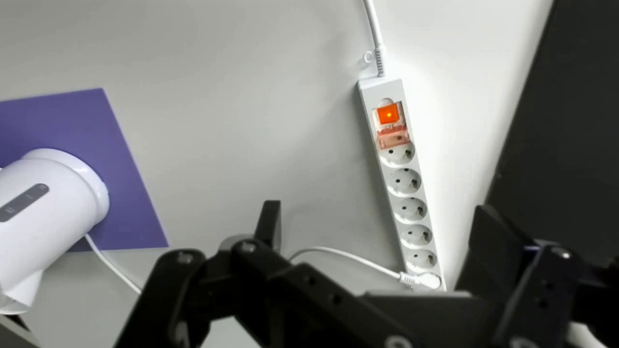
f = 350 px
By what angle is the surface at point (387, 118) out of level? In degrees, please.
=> 9 degrees
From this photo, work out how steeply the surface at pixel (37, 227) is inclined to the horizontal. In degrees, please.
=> 88 degrees
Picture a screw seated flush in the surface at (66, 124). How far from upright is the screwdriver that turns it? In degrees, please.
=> 1 degree
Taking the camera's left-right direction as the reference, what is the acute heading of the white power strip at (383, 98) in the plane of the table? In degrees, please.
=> 72 degrees
